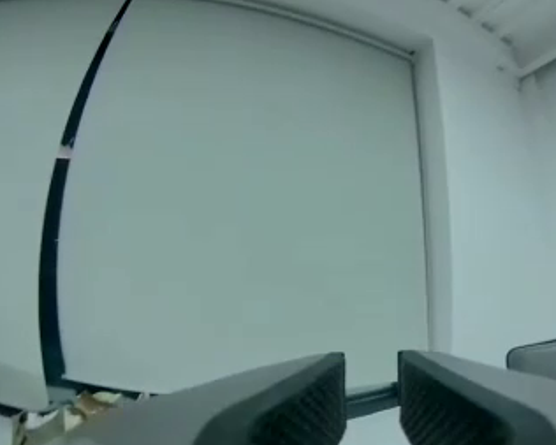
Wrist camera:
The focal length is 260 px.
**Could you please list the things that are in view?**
In view are two dark gripper jaws, large pale blinds or panels, a dark gap between them, a white wall, part of a ceiling, some crumpled-looking material, and part of a grey object at the right edge.

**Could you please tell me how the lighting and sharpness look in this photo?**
The photo is dim with a cool, bluish-green tint, and it looks somewhat soft.

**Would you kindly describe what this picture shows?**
A gripper's two dark jaws point toward pale blinds or panels set beside a white wall, with some crumpled-looking pale and brown material at the lower left.

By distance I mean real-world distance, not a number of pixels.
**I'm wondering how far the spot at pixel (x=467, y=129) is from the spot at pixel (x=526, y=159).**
The actual distance between the spot at pixel (x=526, y=159) and the spot at pixel (x=467, y=129) is close to 610 millimetres.

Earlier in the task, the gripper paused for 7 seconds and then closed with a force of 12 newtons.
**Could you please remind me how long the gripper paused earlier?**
The gripper paused for 7 seconds.

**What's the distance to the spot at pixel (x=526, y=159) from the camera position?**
The distance between the camera and the spot at pixel (x=526, y=159) comes out to 1197 millimetres.

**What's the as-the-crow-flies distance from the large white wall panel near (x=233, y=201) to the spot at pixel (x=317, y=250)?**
The distance from the large white wall panel near (x=233, y=201) to the spot at pixel (x=317, y=250) is 410 millimetres.

